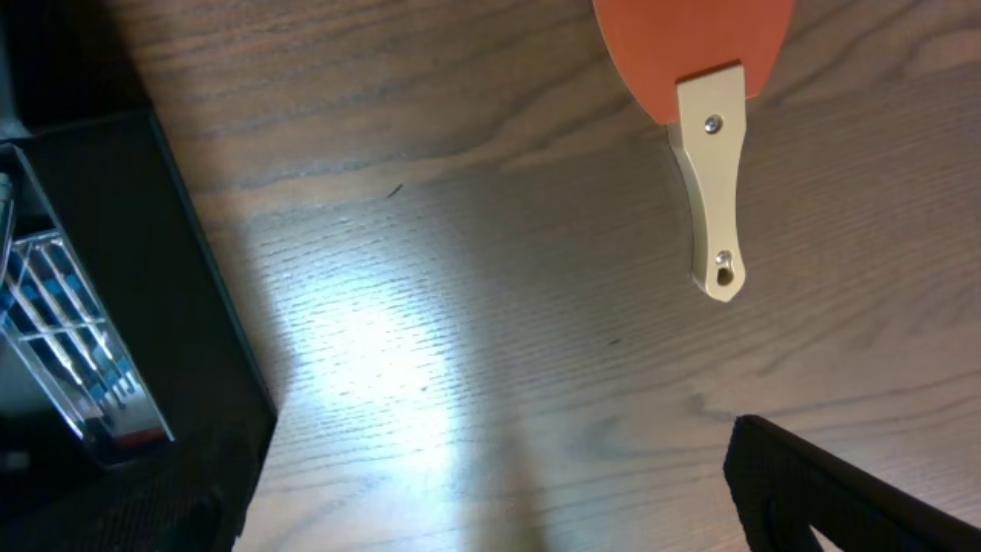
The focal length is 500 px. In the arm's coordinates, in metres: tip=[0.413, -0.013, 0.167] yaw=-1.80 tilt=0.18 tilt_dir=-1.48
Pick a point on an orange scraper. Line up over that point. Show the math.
Orange scraper: at (693, 48)
Going straight down, the gripper lands at: (430, 216)
Error right in the image ≈ 0.123 m
Error up in the image ≈ 0.082 m
Image right, in the arm's axes = (cos(yaw), sin(yaw)) = (cos(-1.80), sin(-1.80)) = (-0.227, -0.974)
Image up, in the arm's axes = (-sin(yaw), cos(yaw)) = (0.974, -0.227)
Move = error right × image right + error up × image up = 0.123 × (-0.227, -0.974) + 0.082 × (0.974, -0.227) = (0.052, -0.138) m
Goal = tip + move = (0.413, -0.013) + (0.052, -0.138) = (0.465, -0.151) m
Length of the move = √(0.052² + (-0.138)²) = 0.147 m
Lined up before the move (within 0.02 m)? 0.147 ≥ 0.02, so no
